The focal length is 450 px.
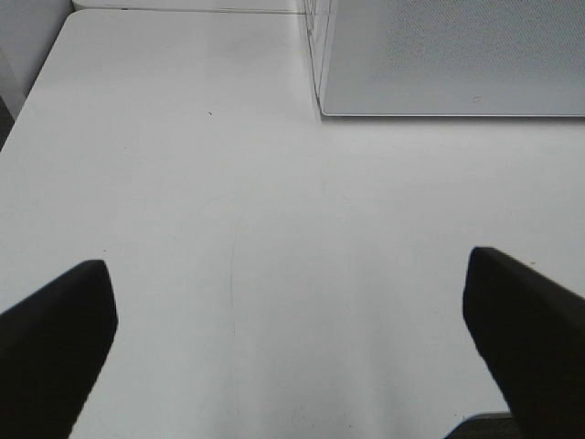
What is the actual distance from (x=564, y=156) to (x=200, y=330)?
44.8 cm

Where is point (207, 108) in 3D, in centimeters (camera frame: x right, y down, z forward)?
(-10.1, -11.1, 55.2)

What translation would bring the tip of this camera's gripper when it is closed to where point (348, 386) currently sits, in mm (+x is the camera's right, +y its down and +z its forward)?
(45, 114, 233)

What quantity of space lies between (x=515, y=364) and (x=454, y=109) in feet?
1.600

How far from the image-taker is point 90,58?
0.601 m

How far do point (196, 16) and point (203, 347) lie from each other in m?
0.506

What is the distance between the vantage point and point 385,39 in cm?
46.9

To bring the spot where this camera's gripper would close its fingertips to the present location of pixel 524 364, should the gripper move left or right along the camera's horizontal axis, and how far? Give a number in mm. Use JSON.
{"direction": "right", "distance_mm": 50}

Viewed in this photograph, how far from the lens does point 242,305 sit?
1.284ft

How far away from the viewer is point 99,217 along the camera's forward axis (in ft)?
1.451

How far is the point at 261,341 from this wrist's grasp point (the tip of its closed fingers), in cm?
26.7

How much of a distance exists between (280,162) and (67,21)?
0.405 metres

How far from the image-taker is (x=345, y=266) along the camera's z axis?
1.381ft

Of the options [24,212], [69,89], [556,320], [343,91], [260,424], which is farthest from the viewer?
[69,89]

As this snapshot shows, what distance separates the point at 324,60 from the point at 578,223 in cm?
31.5

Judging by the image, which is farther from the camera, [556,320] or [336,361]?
[336,361]

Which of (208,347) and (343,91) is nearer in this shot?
(208,347)

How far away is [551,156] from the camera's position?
0.526 m

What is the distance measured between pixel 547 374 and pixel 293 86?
531mm

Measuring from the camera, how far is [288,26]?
67.4cm

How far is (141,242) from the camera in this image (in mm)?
427

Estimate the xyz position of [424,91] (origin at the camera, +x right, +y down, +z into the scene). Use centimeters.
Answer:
(15.4, -12.4, 52.2)

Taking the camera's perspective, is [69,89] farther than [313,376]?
Yes

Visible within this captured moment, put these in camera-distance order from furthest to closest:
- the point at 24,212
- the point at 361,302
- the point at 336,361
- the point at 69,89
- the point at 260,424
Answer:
the point at 69,89, the point at 24,212, the point at 361,302, the point at 336,361, the point at 260,424

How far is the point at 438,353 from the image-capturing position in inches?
14.71

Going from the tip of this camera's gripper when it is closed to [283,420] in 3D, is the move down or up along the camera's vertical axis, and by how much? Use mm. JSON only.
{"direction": "down", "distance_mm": 132}

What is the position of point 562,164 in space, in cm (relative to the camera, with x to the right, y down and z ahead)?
(31.0, -4.0, 52.0)
